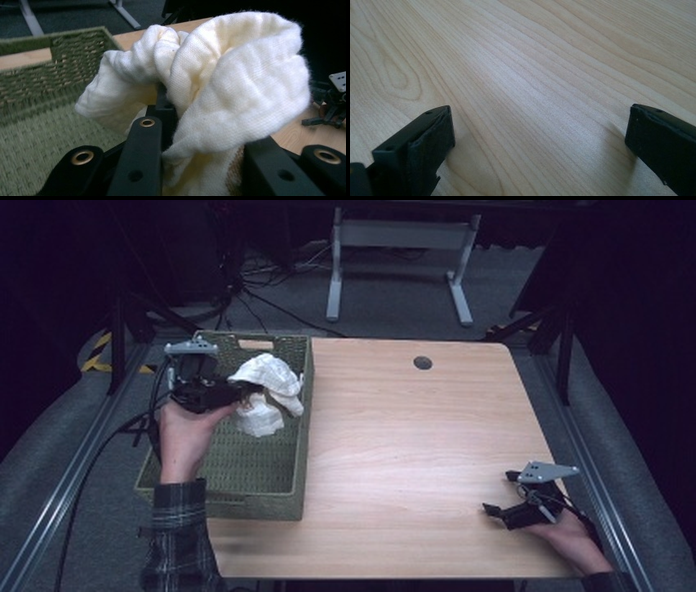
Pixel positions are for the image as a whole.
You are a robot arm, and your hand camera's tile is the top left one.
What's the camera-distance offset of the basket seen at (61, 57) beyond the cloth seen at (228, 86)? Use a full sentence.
The additional distance from the camera to the basket seen at (61, 57), beyond the cloth seen at (228, 86), is 223 mm.
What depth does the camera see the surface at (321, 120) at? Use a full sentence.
Along the camera's viewing axis, the surface at (321, 120) is 442 mm out.
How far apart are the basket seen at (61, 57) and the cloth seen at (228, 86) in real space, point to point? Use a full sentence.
The Euclidean distance from the basket seen at (61, 57) to the cloth seen at (228, 86) measures 310 mm.
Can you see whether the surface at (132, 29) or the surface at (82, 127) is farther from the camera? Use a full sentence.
Of the surface at (132, 29) and the surface at (82, 127), the one farther from the camera is the surface at (132, 29).
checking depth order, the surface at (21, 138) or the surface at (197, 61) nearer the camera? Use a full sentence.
In this photo, of the surface at (21, 138) and the surface at (197, 61), the one closer to the camera is the surface at (197, 61).
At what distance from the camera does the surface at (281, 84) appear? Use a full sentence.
Seen from the camera, the surface at (281, 84) lies at a depth of 65 mm.
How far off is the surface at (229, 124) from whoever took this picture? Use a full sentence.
From the lens, the surface at (229, 124) is about 64 mm away.
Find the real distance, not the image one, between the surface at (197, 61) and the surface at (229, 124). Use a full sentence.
The estimated distance from the surface at (229, 124) to the surface at (197, 61) is 33 mm.
